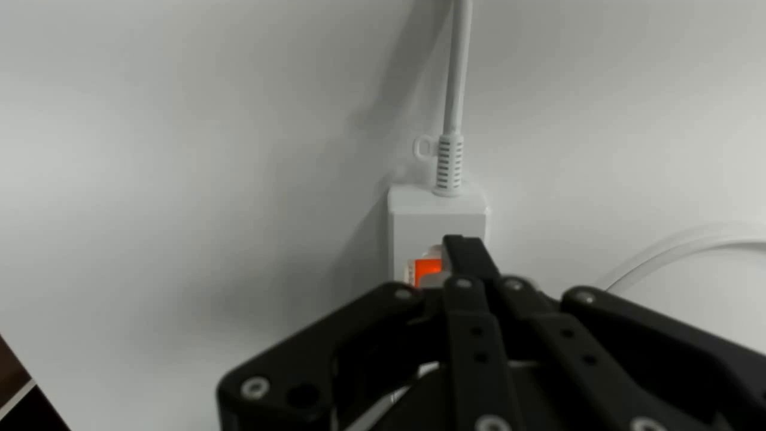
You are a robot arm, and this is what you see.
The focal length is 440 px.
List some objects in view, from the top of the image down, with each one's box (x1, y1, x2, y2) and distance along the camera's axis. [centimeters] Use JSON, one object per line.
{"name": "white cable", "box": [433, 0, 473, 197], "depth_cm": 20.9}
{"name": "white power strip", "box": [388, 183, 490, 283], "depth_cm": 20.6}
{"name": "white cable", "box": [595, 223, 766, 293], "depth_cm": 25.3}

